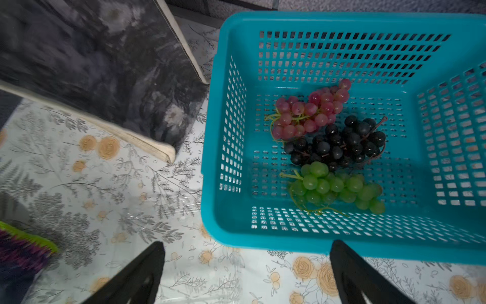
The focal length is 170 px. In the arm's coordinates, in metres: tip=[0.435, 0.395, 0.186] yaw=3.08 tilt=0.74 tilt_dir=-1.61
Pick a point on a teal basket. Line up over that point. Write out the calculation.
Teal basket: pixel (262, 237)
Going straight down, the gripper lands at: (247, 231)
Gap right in the image ≈ 0.014 m
Gap up in the image ≈ -0.004 m
Image right, in the arm's axes = (cos(yaw), sin(yaw)) = (cos(3.08), sin(3.08)) = (-0.998, 0.062)
Image up, in the arm's axes = (-sin(yaw), cos(yaw)) = (-0.062, -0.998)
Move = gap right × image right + gap up × image up = 0.014 × (-0.998, 0.062) + (-0.004) × (-0.062, -0.998) = (-0.014, 0.005) m
Target = tip + move = (0.435, 0.395) + (-0.014, 0.005) = (0.421, 0.400) m
Length of the move = √((-0.014)² + 0.005²) = 0.015 m
Lined up before the move (within 0.02 m)? 0.015 < 0.02, so yes
